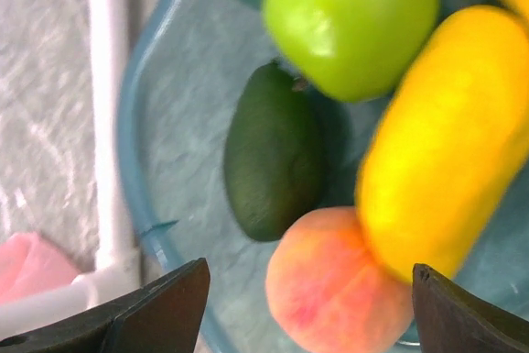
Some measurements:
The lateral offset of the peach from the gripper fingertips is eleven millimetres right.
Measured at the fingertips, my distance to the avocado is eighty millimetres.
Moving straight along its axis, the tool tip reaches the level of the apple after seventy-eight millimetres.
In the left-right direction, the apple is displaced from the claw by sixteen millimetres right.
